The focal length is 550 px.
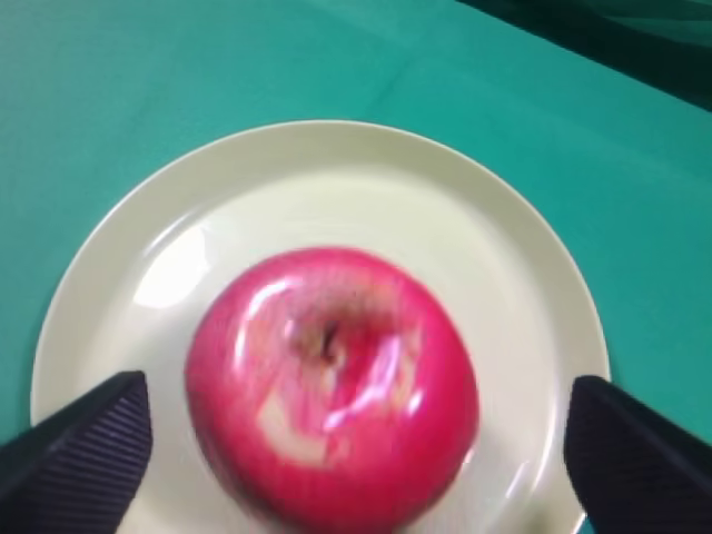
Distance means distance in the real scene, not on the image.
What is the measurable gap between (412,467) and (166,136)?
0.627ft

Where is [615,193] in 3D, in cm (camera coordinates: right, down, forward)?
(11.5, -2.9, 24.5)

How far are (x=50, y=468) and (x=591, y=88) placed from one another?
0.909ft

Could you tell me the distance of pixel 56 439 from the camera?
0.286 feet

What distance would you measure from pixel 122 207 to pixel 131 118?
0.066 m

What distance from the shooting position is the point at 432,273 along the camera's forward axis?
8.54 inches

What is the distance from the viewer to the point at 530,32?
317 millimetres

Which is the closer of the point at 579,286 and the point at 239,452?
the point at 239,452

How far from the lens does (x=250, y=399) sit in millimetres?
126

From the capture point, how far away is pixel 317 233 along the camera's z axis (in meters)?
0.224

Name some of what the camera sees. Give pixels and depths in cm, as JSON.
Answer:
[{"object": "apple", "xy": [332, 387], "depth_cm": 12.7}, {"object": "yellow plate", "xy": [490, 256], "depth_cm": 21.9}]

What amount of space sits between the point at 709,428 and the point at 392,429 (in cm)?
13.9

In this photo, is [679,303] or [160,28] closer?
[679,303]

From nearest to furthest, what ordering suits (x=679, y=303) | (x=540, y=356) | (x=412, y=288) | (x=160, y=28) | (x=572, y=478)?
(x=572, y=478) < (x=412, y=288) < (x=540, y=356) < (x=679, y=303) < (x=160, y=28)

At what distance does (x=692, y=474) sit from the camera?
8.0 centimetres

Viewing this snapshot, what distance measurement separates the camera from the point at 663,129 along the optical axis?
263 millimetres

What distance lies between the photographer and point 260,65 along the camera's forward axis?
0.904ft

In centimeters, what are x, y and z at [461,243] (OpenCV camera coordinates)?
(4.3, -0.6, 22.3)
